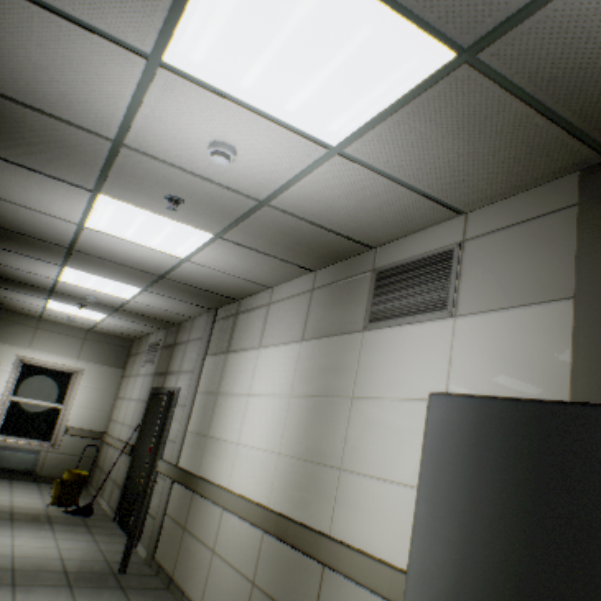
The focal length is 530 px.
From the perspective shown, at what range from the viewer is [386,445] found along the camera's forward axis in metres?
3.36

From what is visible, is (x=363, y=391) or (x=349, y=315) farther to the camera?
(x=349, y=315)

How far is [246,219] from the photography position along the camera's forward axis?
4135 millimetres

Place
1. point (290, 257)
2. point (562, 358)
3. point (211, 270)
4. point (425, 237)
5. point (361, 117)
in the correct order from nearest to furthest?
point (562, 358) → point (361, 117) → point (425, 237) → point (290, 257) → point (211, 270)

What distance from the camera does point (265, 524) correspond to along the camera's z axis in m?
4.38

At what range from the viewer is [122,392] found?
12112mm

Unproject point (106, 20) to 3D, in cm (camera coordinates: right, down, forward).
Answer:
(-82, -120, 229)

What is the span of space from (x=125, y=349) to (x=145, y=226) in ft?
28.7

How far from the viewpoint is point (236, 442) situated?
5564mm

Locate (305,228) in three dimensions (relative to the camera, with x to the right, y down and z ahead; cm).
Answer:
(6, -56, 405)

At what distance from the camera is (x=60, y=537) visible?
24.5 ft

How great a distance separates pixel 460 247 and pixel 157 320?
23.3ft

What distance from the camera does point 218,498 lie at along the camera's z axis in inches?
214

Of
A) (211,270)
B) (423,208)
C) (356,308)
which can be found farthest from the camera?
(211,270)

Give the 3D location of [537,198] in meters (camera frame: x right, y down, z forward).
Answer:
(1.32, -0.57, 2.78)

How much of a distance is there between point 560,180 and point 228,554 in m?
4.24

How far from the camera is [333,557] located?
3448mm

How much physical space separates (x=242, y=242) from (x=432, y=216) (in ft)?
6.12

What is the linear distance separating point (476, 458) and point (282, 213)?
2324 millimetres

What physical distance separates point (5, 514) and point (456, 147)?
8.56m

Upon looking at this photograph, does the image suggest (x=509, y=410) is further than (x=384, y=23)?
Yes

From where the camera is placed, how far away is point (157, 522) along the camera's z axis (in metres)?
7.02
